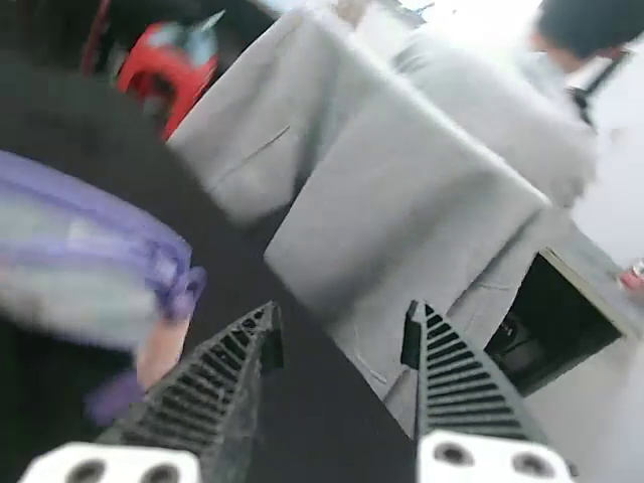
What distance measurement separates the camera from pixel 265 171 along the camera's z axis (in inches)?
27.94

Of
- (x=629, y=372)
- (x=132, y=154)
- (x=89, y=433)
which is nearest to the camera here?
(x=89, y=433)

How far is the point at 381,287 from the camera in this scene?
642 mm

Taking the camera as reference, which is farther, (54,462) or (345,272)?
(345,272)

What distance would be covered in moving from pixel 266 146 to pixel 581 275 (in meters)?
1.114

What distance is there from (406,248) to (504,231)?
0.127 metres

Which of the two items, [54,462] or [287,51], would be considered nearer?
[54,462]

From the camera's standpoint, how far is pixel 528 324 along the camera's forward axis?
1.518m

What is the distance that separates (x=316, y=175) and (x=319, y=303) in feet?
0.653

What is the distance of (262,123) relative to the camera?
0.687 metres

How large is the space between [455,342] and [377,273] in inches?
21.44

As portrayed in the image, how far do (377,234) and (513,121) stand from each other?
9.14 inches

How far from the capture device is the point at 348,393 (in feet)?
1.476

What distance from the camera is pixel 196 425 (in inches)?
3.41

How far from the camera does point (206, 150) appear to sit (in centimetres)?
70.8

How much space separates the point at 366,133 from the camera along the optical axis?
0.607 m

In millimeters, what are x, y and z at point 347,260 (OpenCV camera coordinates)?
(45, 33, 660)

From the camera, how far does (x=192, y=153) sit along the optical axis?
710 mm

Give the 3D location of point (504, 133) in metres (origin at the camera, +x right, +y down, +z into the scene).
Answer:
(0.249, -0.138, 0.608)

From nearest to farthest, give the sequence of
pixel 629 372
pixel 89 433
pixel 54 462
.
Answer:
pixel 54 462 → pixel 89 433 → pixel 629 372

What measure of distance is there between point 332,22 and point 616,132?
5.179ft

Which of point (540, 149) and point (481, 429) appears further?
point (540, 149)

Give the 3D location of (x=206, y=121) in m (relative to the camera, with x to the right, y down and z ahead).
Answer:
(-0.167, -0.176, 0.693)
